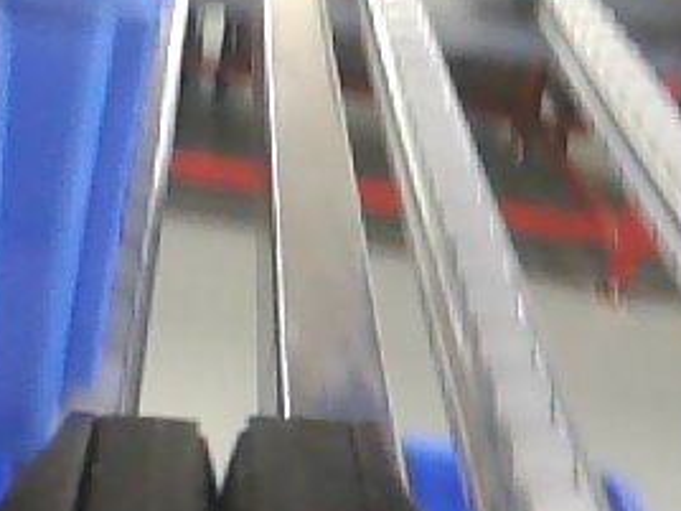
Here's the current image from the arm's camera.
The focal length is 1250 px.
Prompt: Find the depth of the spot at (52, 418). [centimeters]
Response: Maybe 38.2 cm.

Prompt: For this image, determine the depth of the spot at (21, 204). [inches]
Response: That's 13.3 in.

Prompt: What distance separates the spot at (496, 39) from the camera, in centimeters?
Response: That's 99.7 cm.

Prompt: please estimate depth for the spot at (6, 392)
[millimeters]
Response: 374 mm or so.

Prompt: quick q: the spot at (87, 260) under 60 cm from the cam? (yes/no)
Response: yes

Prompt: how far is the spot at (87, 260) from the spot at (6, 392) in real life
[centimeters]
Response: The distance is about 4.8 cm.

